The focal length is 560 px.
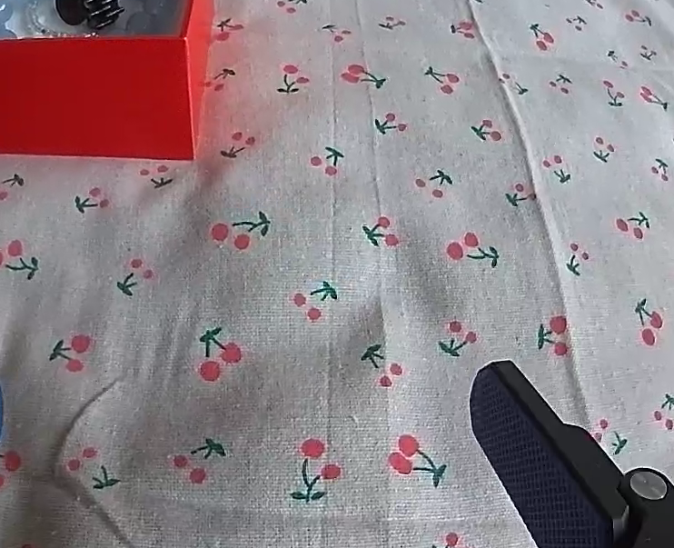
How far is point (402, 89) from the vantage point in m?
0.218

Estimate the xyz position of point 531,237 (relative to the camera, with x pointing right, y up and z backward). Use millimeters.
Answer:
(71, 12, -194)

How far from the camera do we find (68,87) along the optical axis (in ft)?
0.513

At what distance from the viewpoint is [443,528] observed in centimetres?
14.0

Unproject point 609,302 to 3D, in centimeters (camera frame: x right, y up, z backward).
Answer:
(10.0, -1.2, -18.7)

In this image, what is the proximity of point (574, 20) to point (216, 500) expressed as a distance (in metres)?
0.283

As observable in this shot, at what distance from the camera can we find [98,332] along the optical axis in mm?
161

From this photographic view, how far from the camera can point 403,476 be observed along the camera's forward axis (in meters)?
0.147

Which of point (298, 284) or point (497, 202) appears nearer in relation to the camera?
point (298, 284)

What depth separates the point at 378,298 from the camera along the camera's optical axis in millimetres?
177

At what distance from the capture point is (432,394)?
163mm

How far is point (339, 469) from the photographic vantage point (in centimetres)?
14.4

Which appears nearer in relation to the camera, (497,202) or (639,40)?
(497,202)

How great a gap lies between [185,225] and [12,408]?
8.2 centimetres

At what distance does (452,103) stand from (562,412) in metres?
0.127

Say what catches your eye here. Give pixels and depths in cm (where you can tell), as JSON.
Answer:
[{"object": "pale blue bead bracelet", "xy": [5, 14]}, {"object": "red open box", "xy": [19, 105], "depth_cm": 16.0}]

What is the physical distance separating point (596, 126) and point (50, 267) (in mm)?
229

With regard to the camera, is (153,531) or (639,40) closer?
(153,531)
